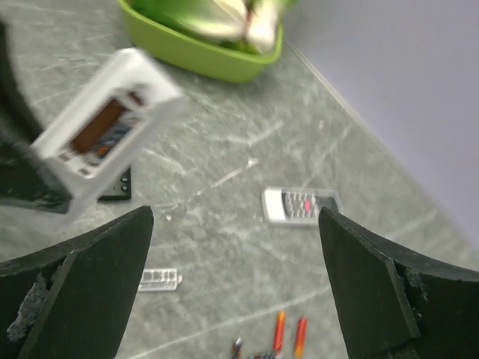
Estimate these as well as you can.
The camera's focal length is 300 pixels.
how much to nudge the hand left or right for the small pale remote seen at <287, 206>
Right by 6.6 cm
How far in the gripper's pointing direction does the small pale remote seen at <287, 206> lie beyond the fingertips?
16.5 cm
